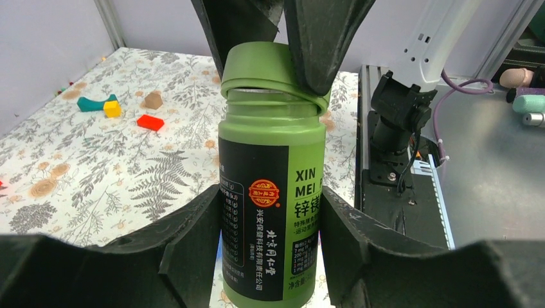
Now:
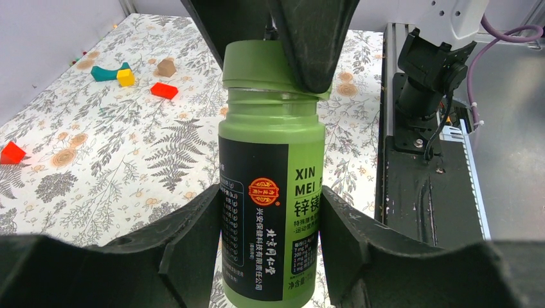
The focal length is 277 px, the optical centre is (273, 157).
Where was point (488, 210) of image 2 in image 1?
[456, 239]
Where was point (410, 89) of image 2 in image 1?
[382, 126]
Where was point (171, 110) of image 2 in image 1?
[157, 142]
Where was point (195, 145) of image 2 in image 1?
[179, 176]
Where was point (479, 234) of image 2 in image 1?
hidden
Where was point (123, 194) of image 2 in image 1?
[104, 225]
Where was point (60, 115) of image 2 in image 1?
[42, 144]
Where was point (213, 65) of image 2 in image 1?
[199, 99]
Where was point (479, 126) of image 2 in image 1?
[445, 161]
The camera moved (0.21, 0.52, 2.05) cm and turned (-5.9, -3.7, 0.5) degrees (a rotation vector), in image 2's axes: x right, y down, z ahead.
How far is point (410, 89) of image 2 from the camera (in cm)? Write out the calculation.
Same point in image 1: (382, 126)
Lens distortion: small
With the camera's turn undone = (382, 126) rotated by (5.9, 3.7, -0.5) degrees = (405, 94)
Parallax in x = 405 - 410 = -5 px, too small to triangulate
Depth by eye ≈ 44.5 cm
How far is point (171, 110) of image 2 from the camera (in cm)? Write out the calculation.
Same point in image 1: (157, 142)
Lens distortion: small
With the camera's turn undone = (157, 142) rotated by (5.9, 3.7, -0.5) degrees = (176, 115)
Parallax in x = 176 - 171 = 5 px, too small to triangulate
Depth by eye ≈ 53.6 cm
